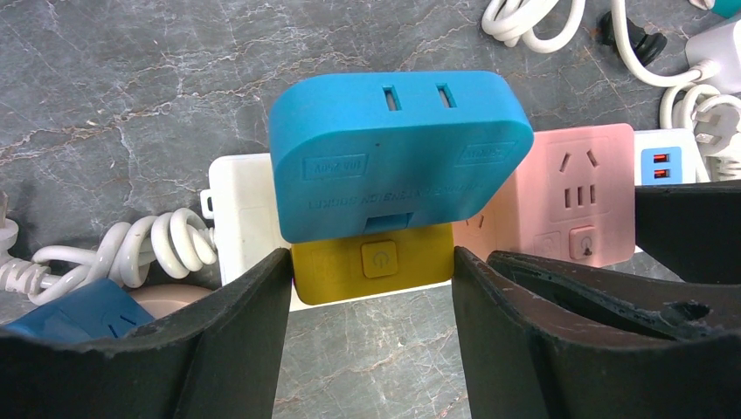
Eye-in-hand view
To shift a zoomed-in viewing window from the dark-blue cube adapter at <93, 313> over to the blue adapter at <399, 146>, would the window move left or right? right
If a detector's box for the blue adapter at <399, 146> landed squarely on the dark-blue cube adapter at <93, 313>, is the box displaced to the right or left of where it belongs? left
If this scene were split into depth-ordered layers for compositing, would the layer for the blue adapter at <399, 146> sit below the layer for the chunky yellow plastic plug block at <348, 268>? no
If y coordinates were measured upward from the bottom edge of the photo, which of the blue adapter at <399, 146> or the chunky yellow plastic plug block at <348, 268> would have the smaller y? the chunky yellow plastic plug block
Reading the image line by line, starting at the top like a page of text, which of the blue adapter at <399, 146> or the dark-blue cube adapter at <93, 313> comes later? the dark-blue cube adapter
